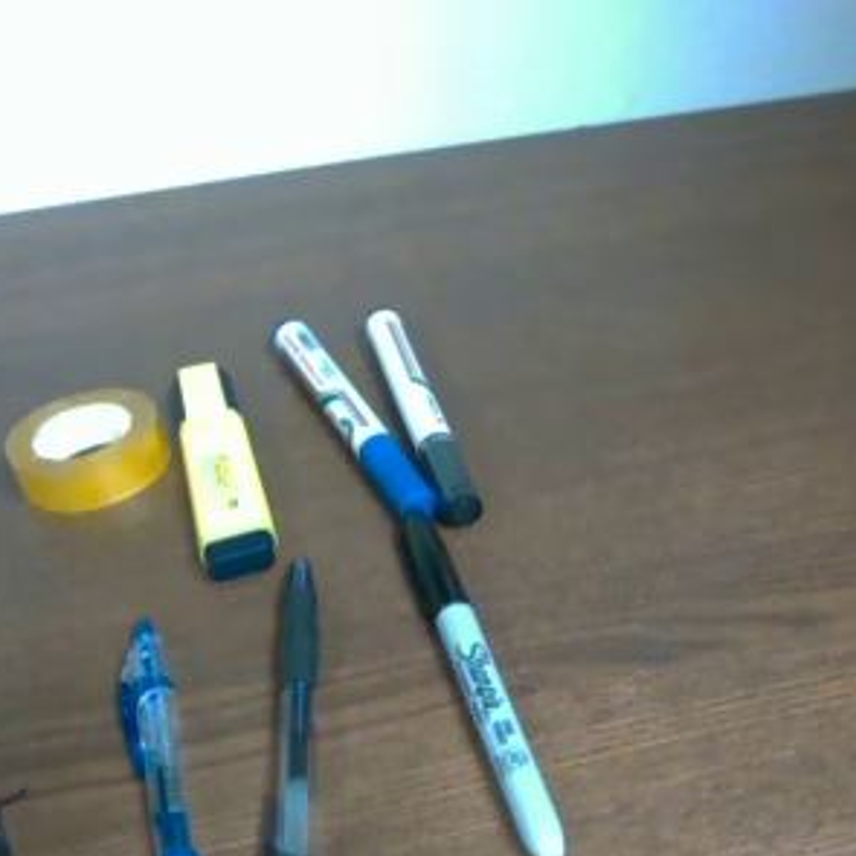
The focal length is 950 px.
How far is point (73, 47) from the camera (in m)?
0.510
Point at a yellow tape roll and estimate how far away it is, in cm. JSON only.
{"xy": [91, 451], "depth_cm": 36.2}
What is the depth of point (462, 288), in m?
0.464
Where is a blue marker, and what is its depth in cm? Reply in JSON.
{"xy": [407, 491], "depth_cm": 33.3}
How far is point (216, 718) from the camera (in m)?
0.280
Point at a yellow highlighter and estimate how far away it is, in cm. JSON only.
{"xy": [213, 433], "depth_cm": 35.9}
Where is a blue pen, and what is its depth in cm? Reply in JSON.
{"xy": [149, 694], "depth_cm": 27.7}
